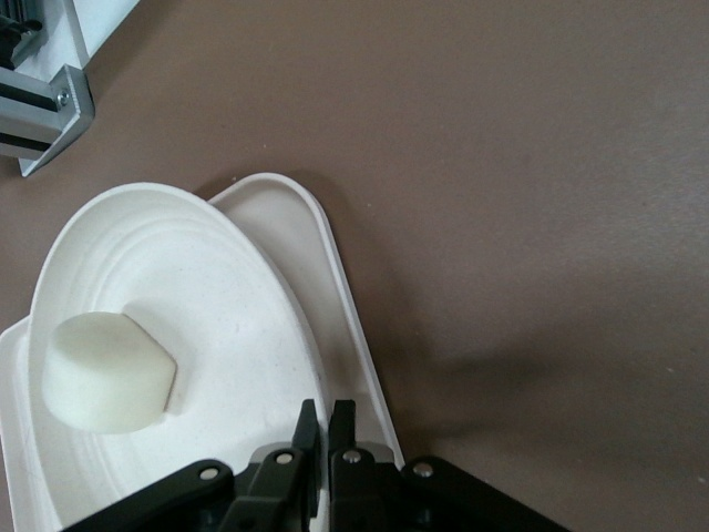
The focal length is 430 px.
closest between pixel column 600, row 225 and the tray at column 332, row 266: pixel column 600, row 225
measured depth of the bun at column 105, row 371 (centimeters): 18
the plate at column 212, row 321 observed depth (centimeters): 19
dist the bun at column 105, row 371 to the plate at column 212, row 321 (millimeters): 47
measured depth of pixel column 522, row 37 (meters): 0.15
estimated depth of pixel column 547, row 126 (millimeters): 144
